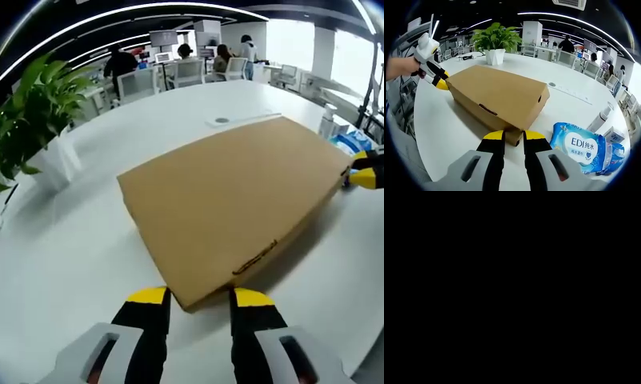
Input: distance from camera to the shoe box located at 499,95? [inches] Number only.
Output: 6.1
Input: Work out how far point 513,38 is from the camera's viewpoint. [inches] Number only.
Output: 20.4
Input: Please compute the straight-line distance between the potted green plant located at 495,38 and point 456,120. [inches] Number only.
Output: 19.2
